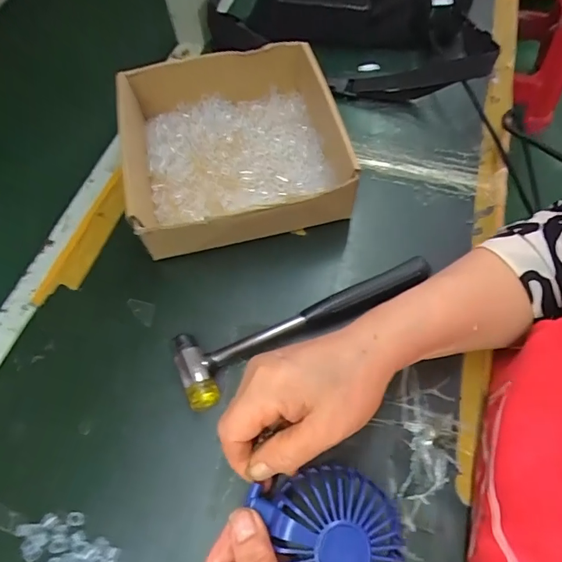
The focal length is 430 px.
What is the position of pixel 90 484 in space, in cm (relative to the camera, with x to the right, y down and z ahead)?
(-14.2, 15.2, 31.9)

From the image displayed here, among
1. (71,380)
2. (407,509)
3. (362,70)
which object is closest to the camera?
(407,509)

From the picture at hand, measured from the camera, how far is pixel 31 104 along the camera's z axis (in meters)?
0.690

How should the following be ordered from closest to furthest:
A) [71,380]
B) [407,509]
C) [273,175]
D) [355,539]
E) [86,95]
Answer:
[355,539] < [407,509] < [71,380] < [273,175] < [86,95]

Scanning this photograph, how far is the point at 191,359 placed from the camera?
13.42 inches

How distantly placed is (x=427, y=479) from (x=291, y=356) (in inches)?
6.06

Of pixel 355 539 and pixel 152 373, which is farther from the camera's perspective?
pixel 152 373

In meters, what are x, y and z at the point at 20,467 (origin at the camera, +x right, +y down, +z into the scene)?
(-0.198, 0.142, 0.324)

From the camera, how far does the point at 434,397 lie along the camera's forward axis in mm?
347

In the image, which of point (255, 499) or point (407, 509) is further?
point (407, 509)

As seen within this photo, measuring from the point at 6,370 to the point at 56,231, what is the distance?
0.147 m

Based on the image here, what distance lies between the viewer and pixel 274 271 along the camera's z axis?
1.351 ft

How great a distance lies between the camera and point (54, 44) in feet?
2.024

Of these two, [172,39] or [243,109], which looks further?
[172,39]

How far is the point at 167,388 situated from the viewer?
34.9 centimetres

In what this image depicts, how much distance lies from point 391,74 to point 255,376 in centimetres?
41.6

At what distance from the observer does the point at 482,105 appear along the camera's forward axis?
19.55 inches

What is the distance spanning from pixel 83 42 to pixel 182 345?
0.509 metres

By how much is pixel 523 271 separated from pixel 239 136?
30.9cm

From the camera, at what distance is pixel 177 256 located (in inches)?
15.96

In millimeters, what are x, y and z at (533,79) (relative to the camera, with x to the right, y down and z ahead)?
(709, -564, 1199)

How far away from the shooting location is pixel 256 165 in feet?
1.477

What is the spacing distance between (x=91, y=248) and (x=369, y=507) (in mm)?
329
